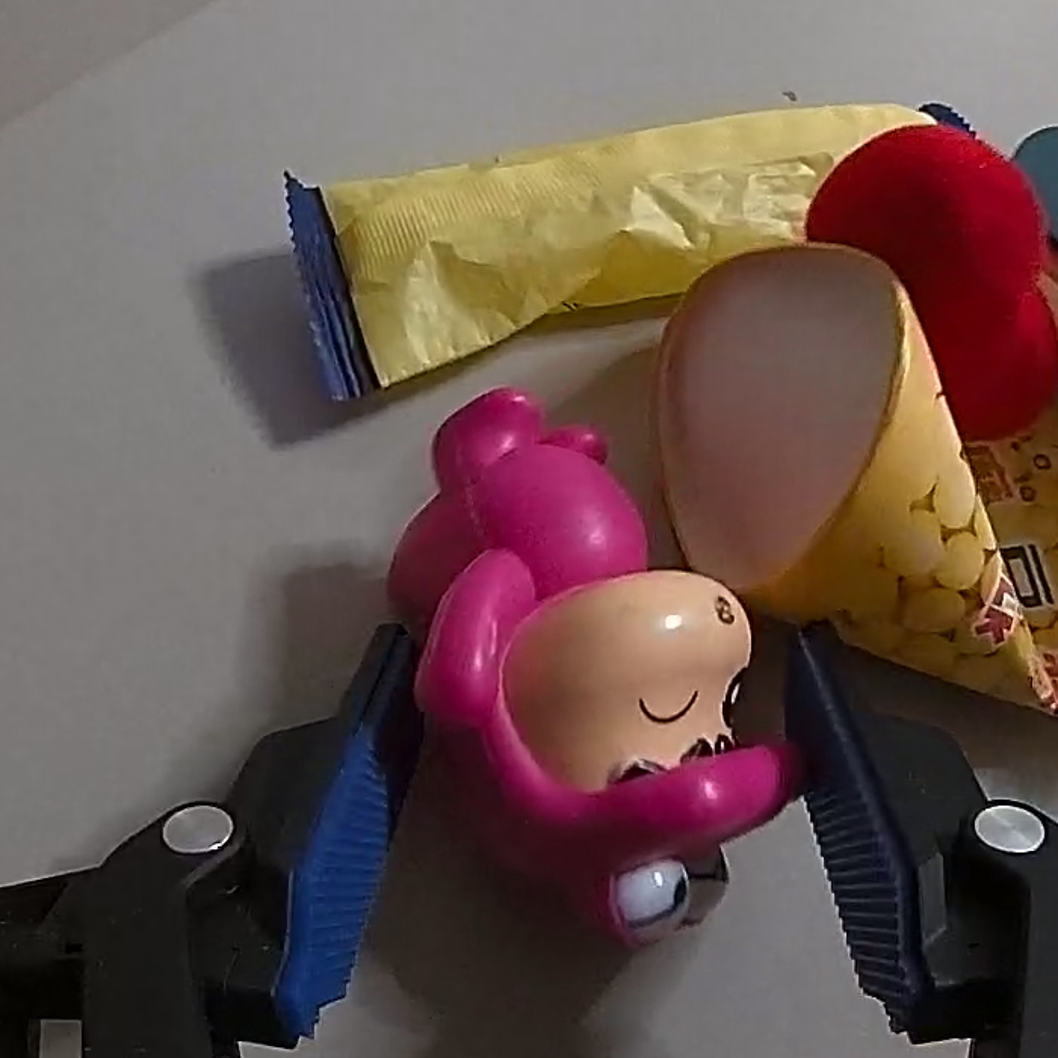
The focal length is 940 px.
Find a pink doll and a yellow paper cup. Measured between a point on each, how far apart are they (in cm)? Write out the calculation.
Pink doll: at (591, 674), depth ≈ 9.3 cm
Yellow paper cup: at (984, 538), depth ≈ 10.7 cm
Offset across the image ≈ 4.9 cm
Depth offset = 10.7 − 9.3 = 1.4 cm
Total distance = √(offset across the image² + depth offset²) = √(4.9² + 1.4²) = 5.1 cm
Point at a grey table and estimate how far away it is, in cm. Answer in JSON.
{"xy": [2, 327], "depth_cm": 15.4}
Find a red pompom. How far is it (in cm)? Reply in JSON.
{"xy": [924, 236], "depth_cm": 11.3}
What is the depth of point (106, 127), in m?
0.190
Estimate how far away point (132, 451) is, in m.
0.142
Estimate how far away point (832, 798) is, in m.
0.091
